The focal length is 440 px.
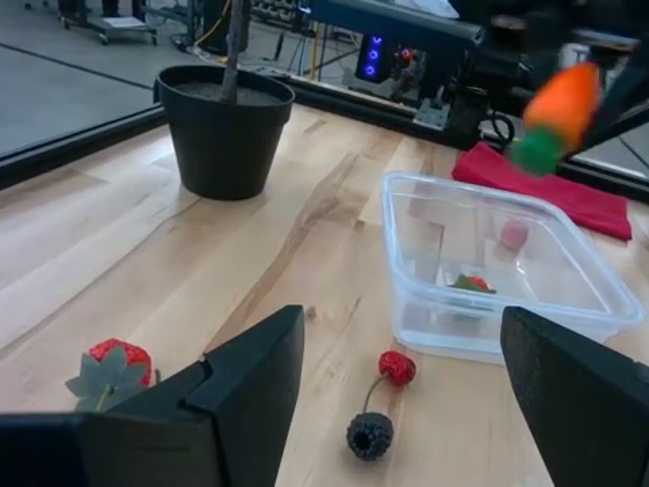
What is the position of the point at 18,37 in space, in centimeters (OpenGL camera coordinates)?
(-194.0, 131.3, -297.2)

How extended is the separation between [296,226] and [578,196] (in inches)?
17.13

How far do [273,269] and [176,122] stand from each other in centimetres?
15.6

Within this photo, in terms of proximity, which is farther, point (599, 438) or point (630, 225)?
point (630, 225)

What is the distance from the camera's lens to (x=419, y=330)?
0.965 feet

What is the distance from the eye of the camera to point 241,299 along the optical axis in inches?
12.51

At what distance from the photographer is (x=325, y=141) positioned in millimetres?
587

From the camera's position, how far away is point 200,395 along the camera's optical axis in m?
0.064

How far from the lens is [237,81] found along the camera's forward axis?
0.452 metres

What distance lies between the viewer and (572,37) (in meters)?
0.276

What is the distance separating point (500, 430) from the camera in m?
0.247

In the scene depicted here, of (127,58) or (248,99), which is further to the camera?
(127,58)

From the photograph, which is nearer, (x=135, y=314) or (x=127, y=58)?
(x=135, y=314)

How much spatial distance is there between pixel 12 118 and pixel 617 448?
8.177 feet

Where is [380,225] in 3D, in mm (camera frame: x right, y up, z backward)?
(57, 18, -436)

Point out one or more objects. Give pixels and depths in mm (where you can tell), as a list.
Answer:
- dark berry (368, 433): 225 mm
- orange carrot (560, 108): 250 mm
- potted plant (227, 129): 377 mm
- clear tupperware (503, 272)
- red cloth (550, 196)

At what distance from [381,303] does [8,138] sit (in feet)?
6.812

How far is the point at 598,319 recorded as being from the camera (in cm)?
25.4
